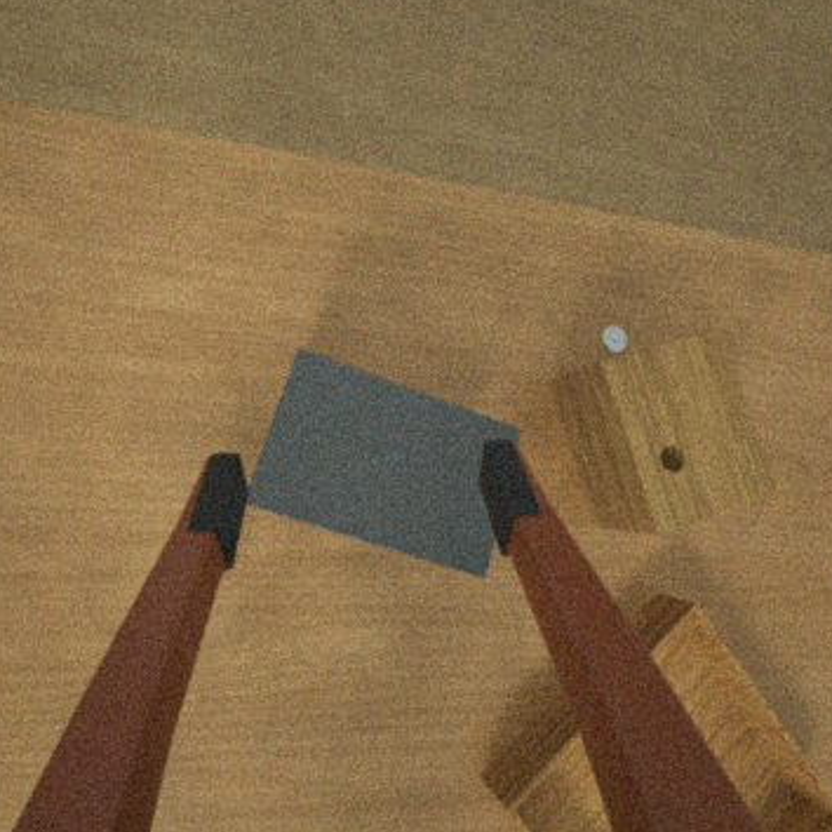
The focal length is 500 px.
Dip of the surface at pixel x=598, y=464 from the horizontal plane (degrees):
90
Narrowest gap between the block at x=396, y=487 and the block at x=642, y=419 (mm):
87
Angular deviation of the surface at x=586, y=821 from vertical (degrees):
90
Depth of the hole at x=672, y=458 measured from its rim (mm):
15
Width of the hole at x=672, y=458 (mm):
16
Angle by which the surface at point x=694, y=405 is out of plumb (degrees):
90
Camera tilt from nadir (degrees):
20
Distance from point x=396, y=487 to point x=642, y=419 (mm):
168
